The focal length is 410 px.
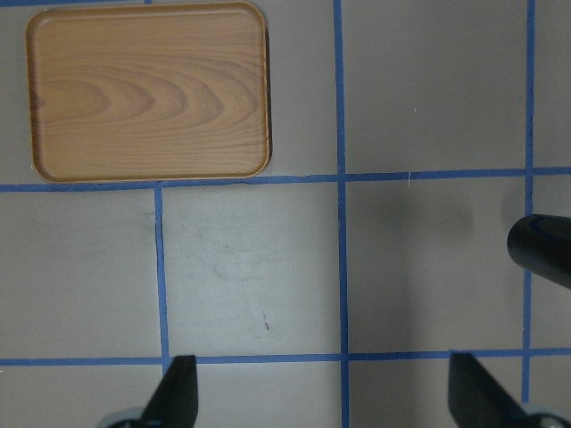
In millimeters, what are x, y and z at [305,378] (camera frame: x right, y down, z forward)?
(22, 222, 555)

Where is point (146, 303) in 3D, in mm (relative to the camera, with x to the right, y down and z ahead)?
(-191, 121, 553)

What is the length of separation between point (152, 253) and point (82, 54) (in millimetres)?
272

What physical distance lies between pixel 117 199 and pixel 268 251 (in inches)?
8.33

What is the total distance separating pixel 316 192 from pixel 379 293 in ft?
0.52

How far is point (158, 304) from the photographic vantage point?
0.55 meters

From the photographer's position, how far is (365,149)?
53.3 cm

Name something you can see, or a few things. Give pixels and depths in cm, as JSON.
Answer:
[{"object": "tray", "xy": [147, 89], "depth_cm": 53.2}]

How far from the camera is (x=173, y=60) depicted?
0.53 metres

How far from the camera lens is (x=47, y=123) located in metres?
0.54

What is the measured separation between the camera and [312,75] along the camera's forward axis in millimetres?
528

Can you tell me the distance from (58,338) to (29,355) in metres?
0.05

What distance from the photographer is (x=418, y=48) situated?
1.716 ft

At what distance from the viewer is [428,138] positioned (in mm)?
530

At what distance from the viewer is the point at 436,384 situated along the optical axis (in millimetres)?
552
